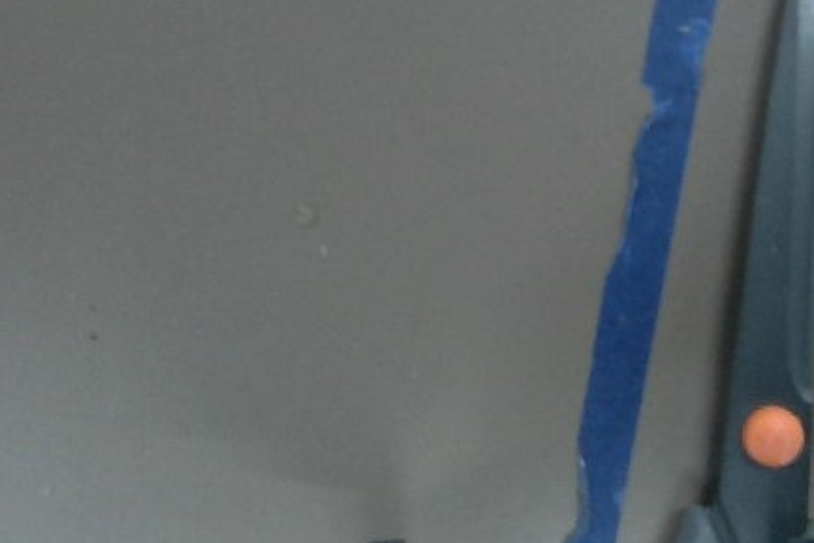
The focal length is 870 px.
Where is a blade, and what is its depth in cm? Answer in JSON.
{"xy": [762, 502], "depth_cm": 14.9}
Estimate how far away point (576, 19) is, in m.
0.144
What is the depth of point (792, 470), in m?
0.149
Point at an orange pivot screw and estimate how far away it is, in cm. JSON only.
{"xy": [775, 436], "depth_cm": 14.7}
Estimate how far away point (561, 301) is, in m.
0.150
